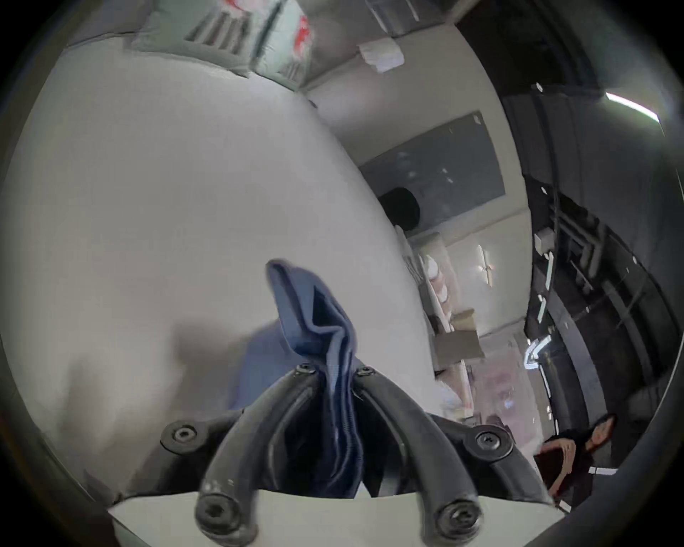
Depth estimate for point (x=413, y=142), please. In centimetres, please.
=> Roughly 228 centimetres.
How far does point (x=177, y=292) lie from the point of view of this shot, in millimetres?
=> Roughly 143 millimetres.
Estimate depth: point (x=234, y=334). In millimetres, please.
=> Roughly 181 millimetres.
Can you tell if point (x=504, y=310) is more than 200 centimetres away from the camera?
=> Yes.
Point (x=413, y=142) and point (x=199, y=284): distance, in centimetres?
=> Roughly 298 centimetres.
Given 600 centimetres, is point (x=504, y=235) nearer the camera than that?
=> Yes.
